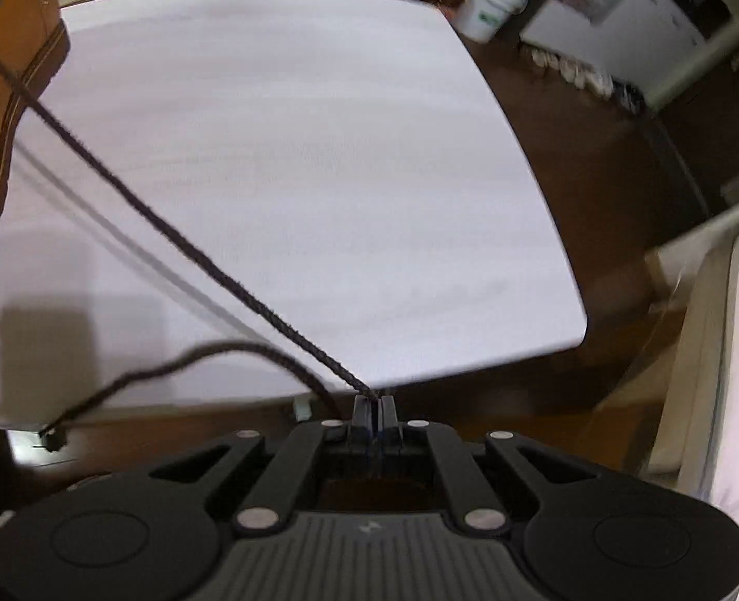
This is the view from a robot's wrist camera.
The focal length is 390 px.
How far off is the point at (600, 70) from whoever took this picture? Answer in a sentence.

The distance between the lens and the point at (600, 70) is 6.2 feet.

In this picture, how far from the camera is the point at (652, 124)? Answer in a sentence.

The z-distance from the camera to the point at (652, 124) is 7.5 feet.

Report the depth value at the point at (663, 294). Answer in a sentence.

In this image, the depth of the point at (663, 294) is roughly 4.7 feet.

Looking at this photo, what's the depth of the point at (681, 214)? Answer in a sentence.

The distance between the camera and the point at (681, 214) comes out to 6.2 feet.

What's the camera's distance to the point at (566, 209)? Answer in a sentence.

In this image, the depth of the point at (566, 209) is roughly 4.4 feet.

